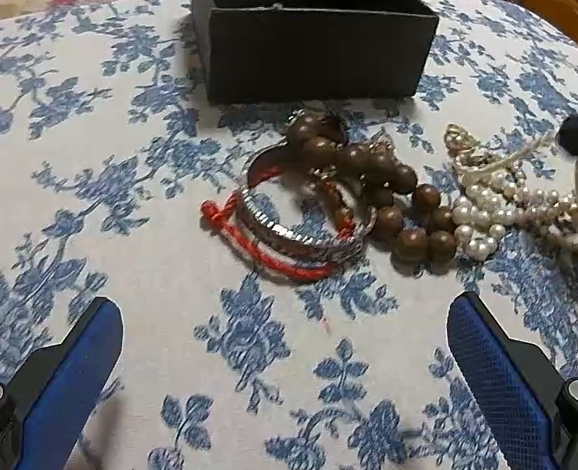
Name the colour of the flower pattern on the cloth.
Blue
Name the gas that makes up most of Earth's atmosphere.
Nitrogen
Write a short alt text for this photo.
Bracelets and strings of beads lie on a floral cloth in front of a black box, with gripper fingers at the edges.
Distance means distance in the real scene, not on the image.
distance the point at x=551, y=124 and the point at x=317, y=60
approx 17.8 centimetres
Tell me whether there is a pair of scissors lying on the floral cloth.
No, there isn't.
